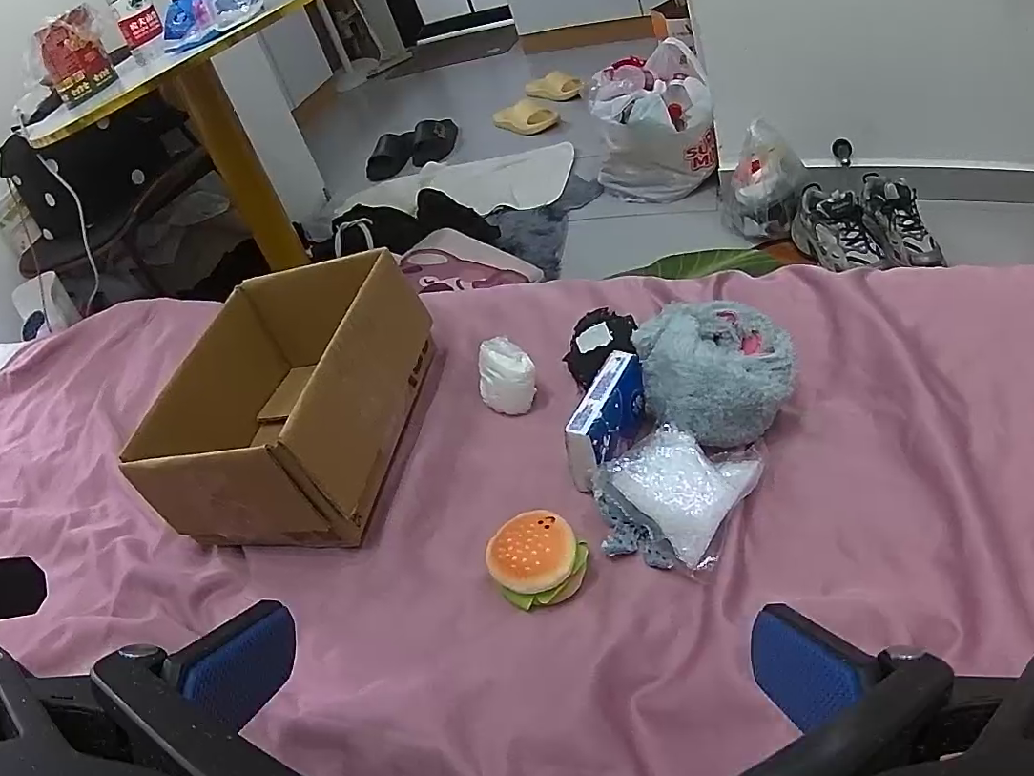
teleop here, will the white roll fit between the pads at 2 centimetres open? Reply YES or NO.
NO
Give me the depth of the grey fuzzy plush located at (720,375).
38.4 centimetres
Straight-line distance, the blue-and-white packet located at (606,408) to the white roll located at (507,377)?
9.1 centimetres
how far between the grey fuzzy plush located at (720,375) and the burger plush located at (536,561)
14.3 centimetres
